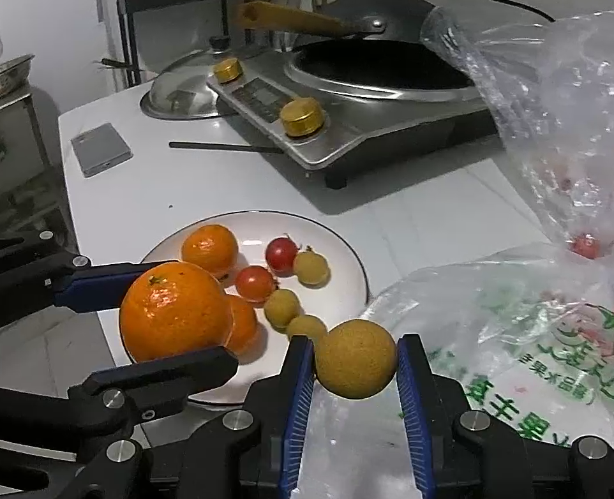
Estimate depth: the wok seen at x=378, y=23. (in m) 0.468m.
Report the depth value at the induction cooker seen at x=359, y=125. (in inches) 13.9in.
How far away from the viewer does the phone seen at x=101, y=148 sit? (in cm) 51.8cm.
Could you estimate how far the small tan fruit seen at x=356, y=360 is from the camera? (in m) 0.111m.
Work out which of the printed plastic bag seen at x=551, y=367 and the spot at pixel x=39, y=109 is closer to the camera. The printed plastic bag seen at x=551, y=367.
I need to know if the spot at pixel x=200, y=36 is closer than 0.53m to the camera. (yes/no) No.
